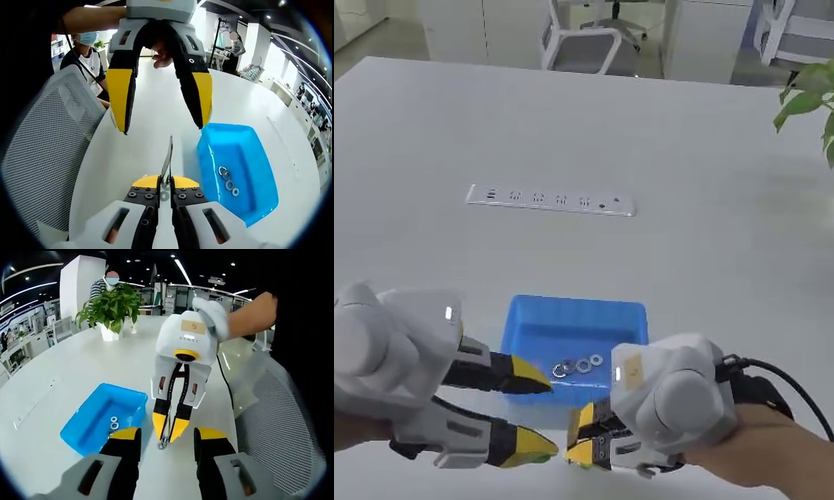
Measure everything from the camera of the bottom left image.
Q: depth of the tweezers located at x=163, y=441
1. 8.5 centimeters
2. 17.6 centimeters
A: 2
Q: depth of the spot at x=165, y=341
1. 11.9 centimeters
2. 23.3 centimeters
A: 1
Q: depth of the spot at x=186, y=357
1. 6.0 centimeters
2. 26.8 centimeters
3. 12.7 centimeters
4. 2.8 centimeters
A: 3
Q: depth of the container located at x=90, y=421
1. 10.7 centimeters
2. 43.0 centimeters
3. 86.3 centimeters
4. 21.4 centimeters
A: 4
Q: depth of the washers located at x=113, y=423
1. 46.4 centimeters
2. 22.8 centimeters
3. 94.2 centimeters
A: 2
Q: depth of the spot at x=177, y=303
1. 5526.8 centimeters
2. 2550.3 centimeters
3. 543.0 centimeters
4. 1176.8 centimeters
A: 3
